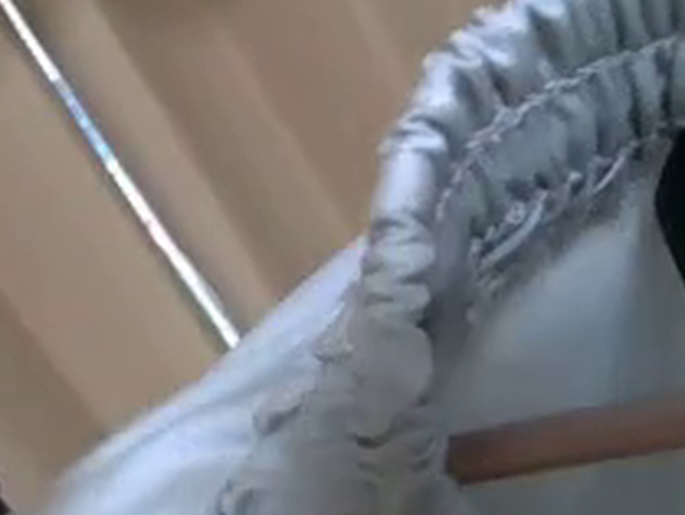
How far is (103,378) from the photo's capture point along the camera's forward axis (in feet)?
2.325

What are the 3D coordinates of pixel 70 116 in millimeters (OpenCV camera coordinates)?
(-165, -86, 624)

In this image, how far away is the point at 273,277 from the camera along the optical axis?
2.428ft

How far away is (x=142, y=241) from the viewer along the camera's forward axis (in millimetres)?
677

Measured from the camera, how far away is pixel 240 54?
0.665m

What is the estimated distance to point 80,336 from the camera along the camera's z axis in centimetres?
68.9

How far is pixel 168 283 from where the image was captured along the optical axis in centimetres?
69.8

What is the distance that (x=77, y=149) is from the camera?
0.630 metres

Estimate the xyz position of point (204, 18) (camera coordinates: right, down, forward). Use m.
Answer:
(-0.086, -0.149, 0.646)

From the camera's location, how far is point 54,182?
2.085 feet

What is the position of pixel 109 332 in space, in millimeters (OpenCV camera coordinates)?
(-156, 49, 697)

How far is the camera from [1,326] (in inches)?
26.49

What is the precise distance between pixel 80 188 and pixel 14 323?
0.105 m
